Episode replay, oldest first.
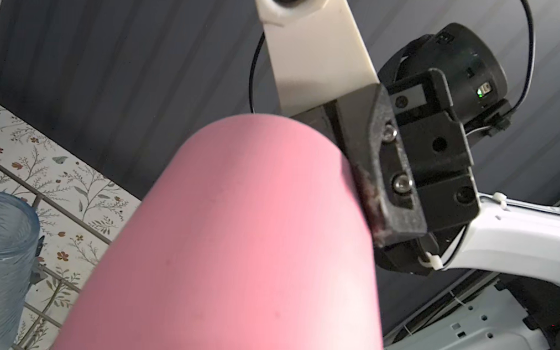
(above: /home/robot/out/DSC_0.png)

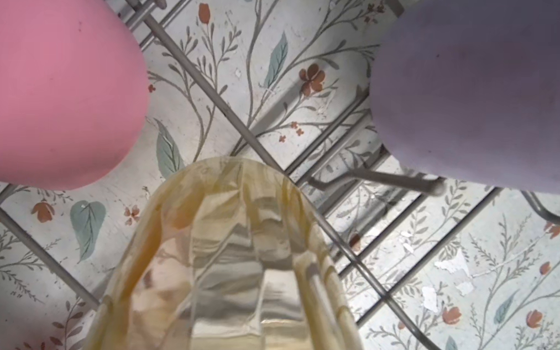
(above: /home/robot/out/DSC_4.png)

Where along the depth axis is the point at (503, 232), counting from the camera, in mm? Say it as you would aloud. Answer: Two hundred fifty-six millimetres
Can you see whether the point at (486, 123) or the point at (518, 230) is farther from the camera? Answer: The point at (518, 230)
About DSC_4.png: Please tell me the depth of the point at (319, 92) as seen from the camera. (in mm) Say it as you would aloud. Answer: Two hundred twenty-one millimetres
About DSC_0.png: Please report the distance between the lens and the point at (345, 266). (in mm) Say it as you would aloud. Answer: Eighty-seven millimetres
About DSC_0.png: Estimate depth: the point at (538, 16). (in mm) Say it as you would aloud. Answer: Six hundred thirteen millimetres
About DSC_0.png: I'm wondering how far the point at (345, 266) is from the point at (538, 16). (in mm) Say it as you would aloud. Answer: Six hundred seventy millimetres
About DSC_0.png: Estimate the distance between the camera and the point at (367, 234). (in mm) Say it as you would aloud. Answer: One hundred eleven millimetres
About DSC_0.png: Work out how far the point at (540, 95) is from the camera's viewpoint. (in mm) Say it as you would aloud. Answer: Six hundred sixty millimetres
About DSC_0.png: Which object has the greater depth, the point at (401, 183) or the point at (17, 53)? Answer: The point at (17, 53)
